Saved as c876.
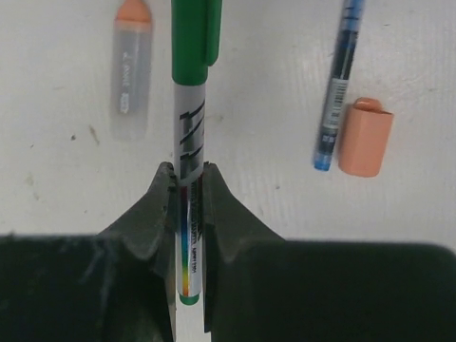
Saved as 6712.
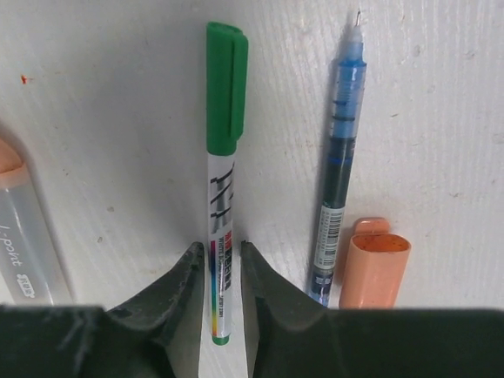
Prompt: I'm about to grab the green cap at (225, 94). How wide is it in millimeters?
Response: 13 millimetres

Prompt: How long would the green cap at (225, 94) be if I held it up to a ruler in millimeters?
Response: 41 millimetres

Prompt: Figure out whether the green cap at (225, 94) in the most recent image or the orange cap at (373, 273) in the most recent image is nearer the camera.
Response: The green cap

